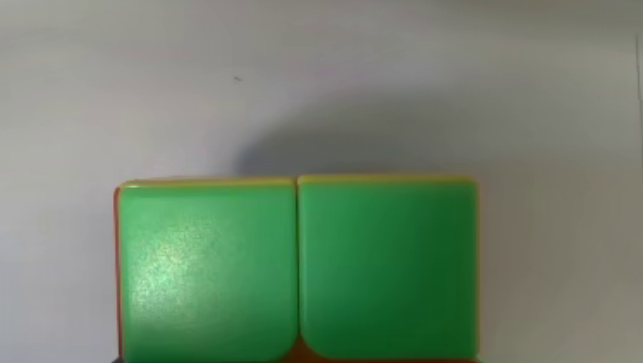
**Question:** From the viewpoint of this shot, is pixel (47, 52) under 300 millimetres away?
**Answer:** yes

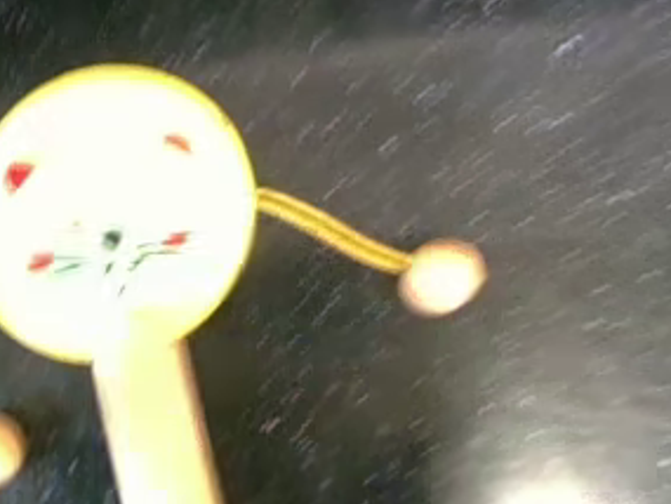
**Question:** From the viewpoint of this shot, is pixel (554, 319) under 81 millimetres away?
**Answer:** no

